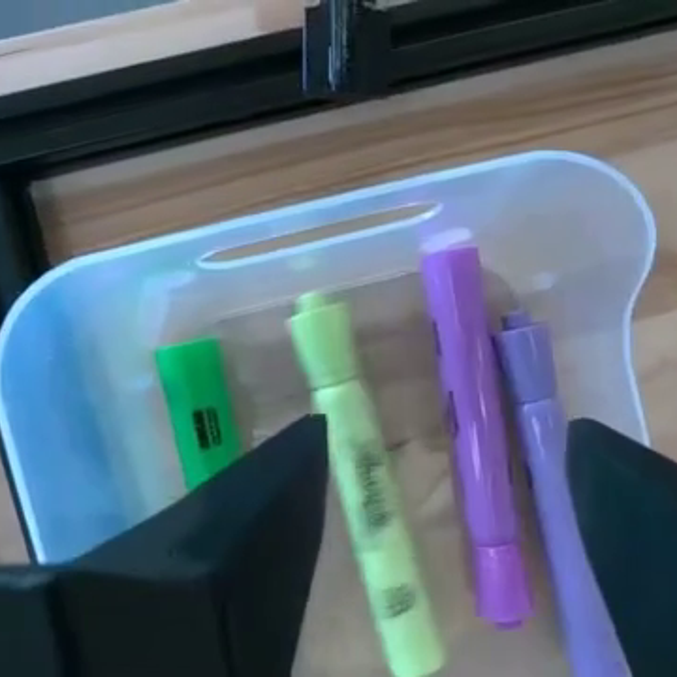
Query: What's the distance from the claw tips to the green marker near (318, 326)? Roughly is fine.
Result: About 90 millimeters from the green marker near (318, 326).
